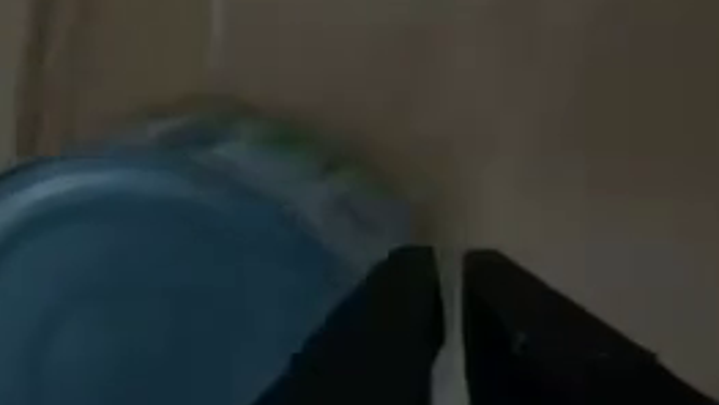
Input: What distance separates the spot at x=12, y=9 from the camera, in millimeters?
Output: Its depth is about 156 millimeters.
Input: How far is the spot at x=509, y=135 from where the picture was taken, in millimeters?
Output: I'd say 143 millimeters.
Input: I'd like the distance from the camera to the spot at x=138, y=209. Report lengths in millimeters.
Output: Approximately 120 millimeters.
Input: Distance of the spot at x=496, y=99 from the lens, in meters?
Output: Maybe 0.142 meters.
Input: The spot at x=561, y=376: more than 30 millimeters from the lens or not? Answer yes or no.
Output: yes
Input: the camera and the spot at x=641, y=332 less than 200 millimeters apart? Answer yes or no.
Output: yes
